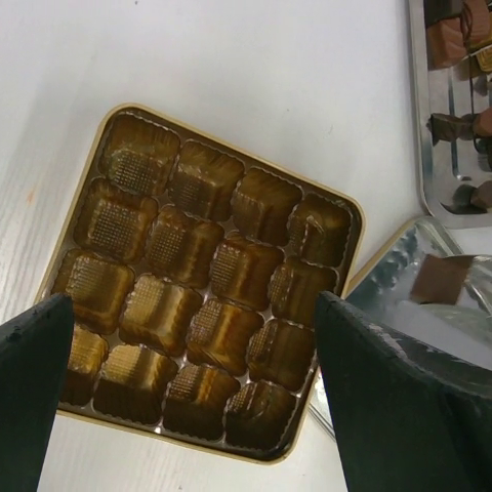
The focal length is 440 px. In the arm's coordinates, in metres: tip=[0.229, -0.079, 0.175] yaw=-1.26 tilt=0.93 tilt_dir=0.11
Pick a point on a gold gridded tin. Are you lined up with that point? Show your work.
Gold gridded tin: pixel (197, 267)
Spot straight below the gripper: (134, 280)
Gap right in the image: about 0.045 m
Gap up in the image: about 0.008 m
Image right, in the arm's axes = (cos(yaw), sin(yaw)) = (cos(-1.26), sin(-1.26)) = (0.306, -0.952)
Image up, in the arm's axes = (-sin(yaw), cos(yaw)) = (0.952, 0.306)
Move = gap right * image right + gap up * image up = 0.045 * (0.306, -0.952) + 0.008 * (0.952, 0.306) = (0.021, -0.040) m
New position = tip + move = (0.229, -0.079) + (0.021, -0.040) = (0.250, -0.119) m
Length of the move = sqrt(0.021^2 + (-0.040)^2) = 0.045 m
Lined up (within 0.02 m)? 0.045 >= 0.02, so no
